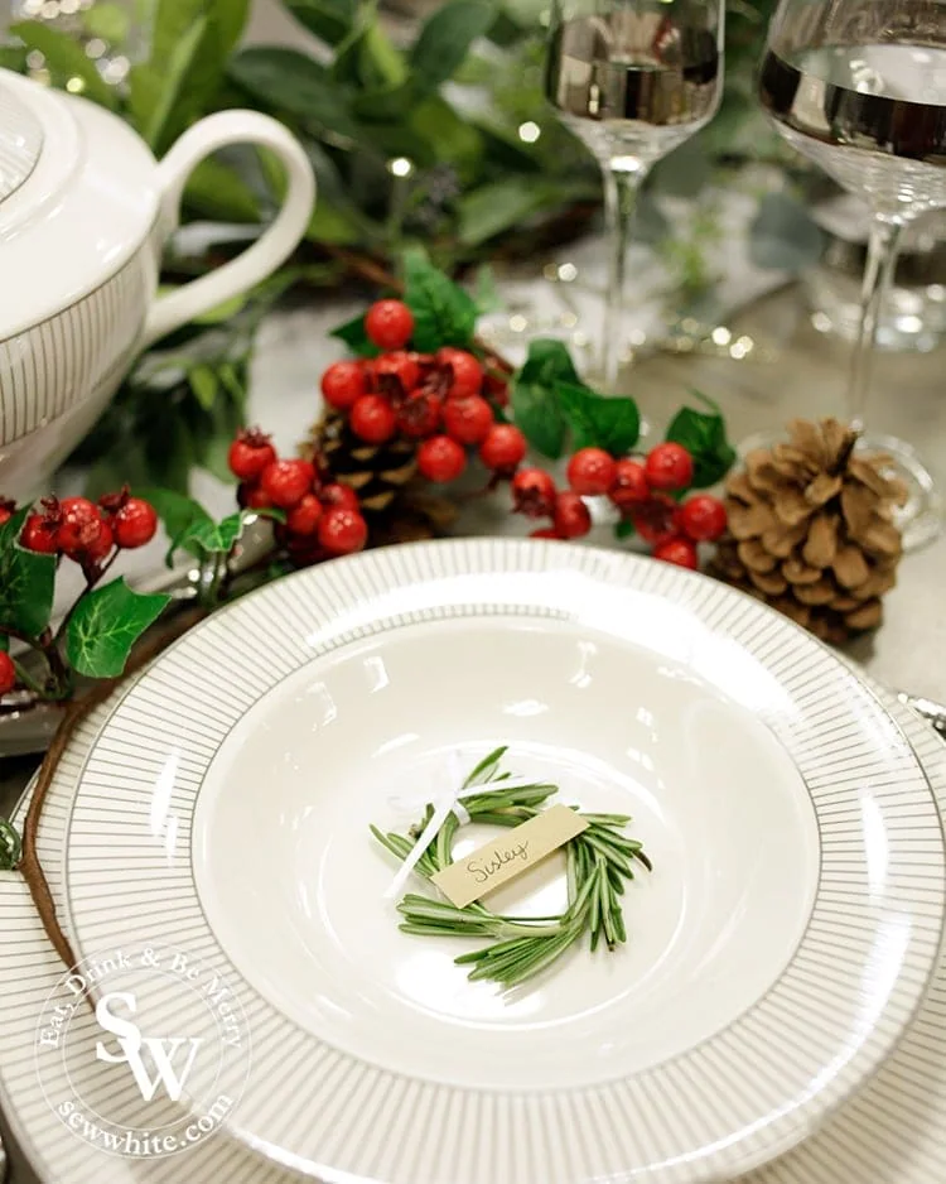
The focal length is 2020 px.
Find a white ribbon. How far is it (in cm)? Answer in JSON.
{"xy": [442, 812], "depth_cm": 54.3}
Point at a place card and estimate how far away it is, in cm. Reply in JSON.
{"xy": [508, 855], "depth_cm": 53.1}
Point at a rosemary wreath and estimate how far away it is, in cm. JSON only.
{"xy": [522, 933], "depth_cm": 51.6}
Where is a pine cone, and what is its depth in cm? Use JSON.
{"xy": [815, 530], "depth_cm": 64.0}
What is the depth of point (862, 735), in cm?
53.5
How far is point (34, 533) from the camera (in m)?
0.568
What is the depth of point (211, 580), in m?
0.632
